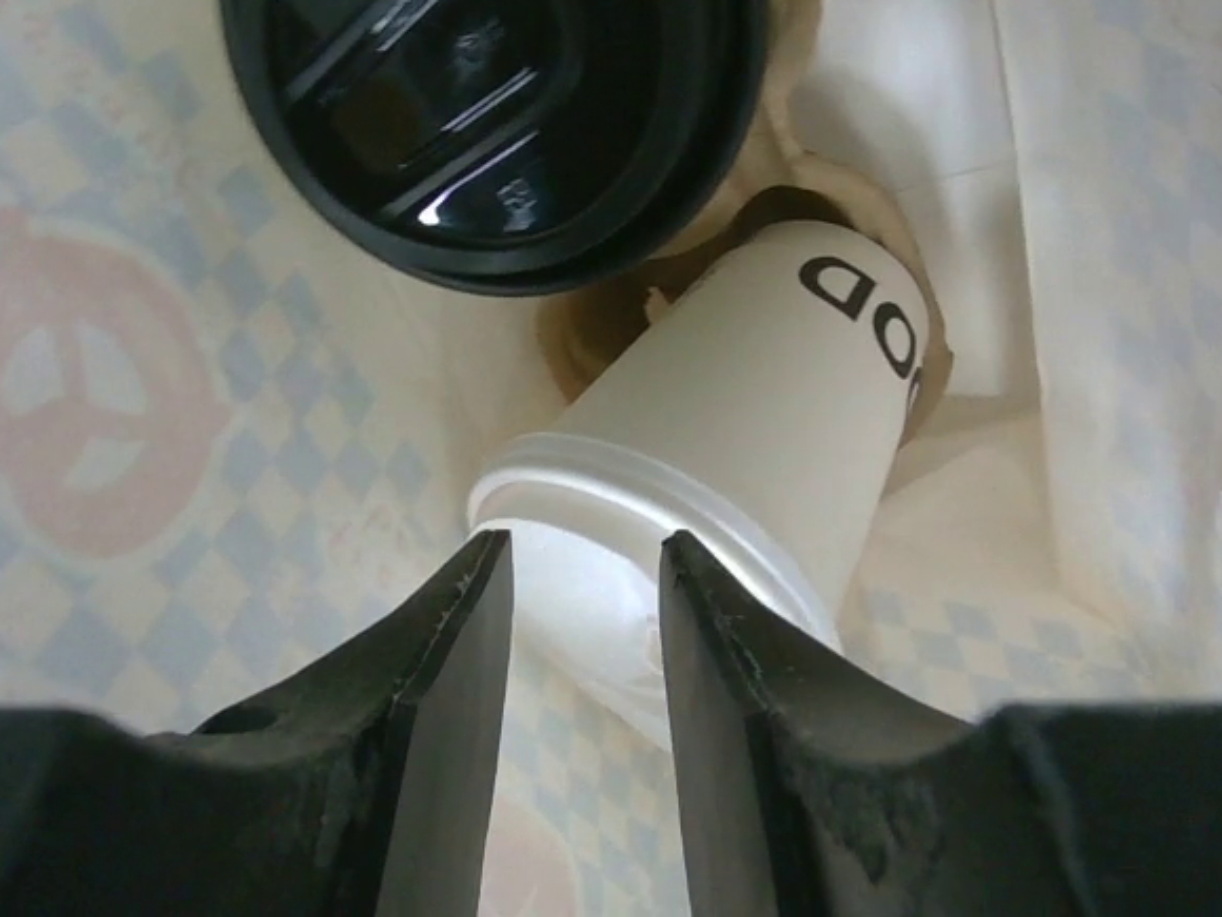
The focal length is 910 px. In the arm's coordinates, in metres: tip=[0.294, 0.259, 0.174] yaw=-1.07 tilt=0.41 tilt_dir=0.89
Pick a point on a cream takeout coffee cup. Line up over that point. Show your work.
Cream takeout coffee cup: pixel (770, 401)
Spot straight below the gripper: (610, 440)
Error right in the image: about 0.031 m
Error up in the image: about -0.004 m
Image right, in the arm's axes = (cos(yaw), sin(yaw)) = (cos(-1.07), sin(-1.07)) = (0.480, -0.877)
Image up, in the arm's axes = (-sin(yaw), cos(yaw)) = (0.877, 0.480)
Move = error right * image right + error up * image up = 0.031 * (0.480, -0.877) + (-0.004) * (0.877, 0.480) = (0.011, -0.029) m
Goal = tip + move = (0.294, 0.259) + (0.011, -0.029) = (0.305, 0.230) m
Length of the move = sqrt(0.011^2 + (-0.029)^2) = 0.031 m
Lined up before the move (within 0.02 m)? 0.031 >= 0.02, so no
